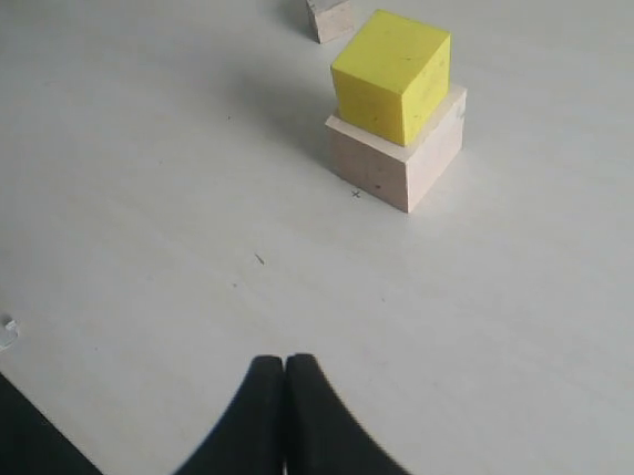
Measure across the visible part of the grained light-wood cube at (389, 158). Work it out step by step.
True span ≈ 11.1 cm
Opposite edges: (336, 171), (461, 141)
Span in pixels = √((461 - 336)² + (171 - 141)²) = 129 px
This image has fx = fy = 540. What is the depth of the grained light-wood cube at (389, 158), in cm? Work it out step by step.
Distance from the camera = focal length · true span / span in pixels = 540 · 11.1 / 129 = 46.5 cm
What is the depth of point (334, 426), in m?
0.086
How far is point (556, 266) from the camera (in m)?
0.430
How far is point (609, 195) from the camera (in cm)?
44.5
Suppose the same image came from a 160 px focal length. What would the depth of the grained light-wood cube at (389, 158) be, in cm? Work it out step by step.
Distance from the camera = focal length · true span / span in pixels = 160 · 11.1 / 129 = 13.8 cm
